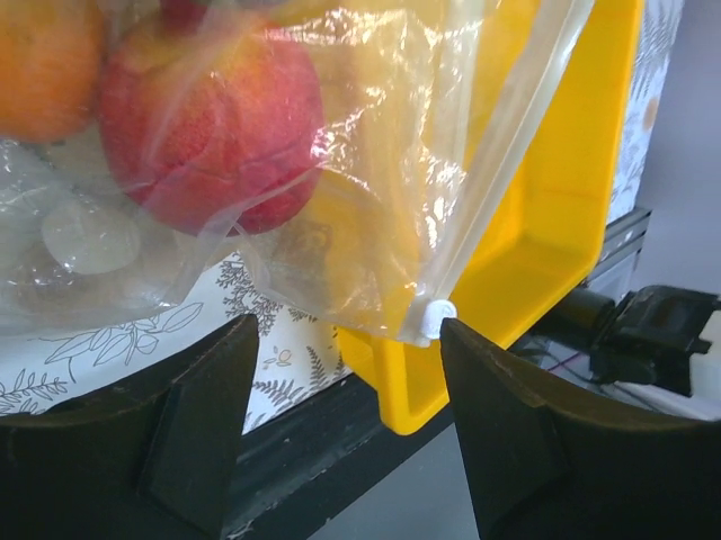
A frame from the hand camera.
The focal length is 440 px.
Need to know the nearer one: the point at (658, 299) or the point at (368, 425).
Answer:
The point at (368, 425).
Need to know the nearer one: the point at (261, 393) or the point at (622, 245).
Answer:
The point at (261, 393).
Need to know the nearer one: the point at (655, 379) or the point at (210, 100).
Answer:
The point at (210, 100).
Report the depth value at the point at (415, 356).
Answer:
280 millimeters.
